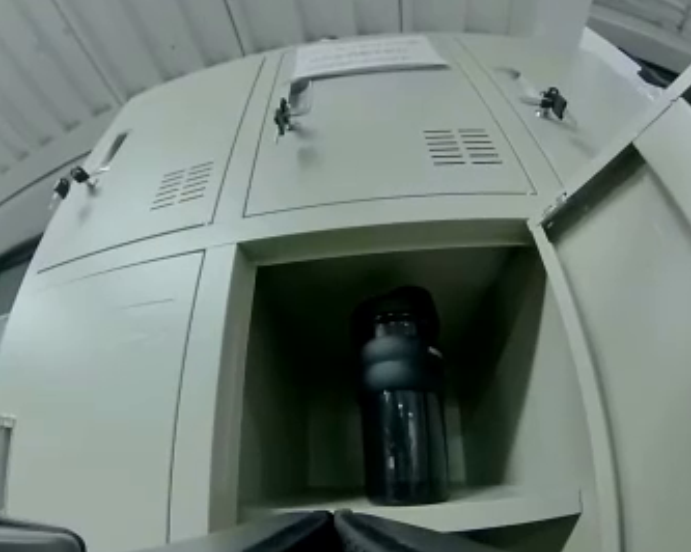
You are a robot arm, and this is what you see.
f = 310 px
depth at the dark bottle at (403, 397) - 26.0 centimetres
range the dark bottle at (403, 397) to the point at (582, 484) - 17.1 centimetres
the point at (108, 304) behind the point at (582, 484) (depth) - 7.1 centimetres
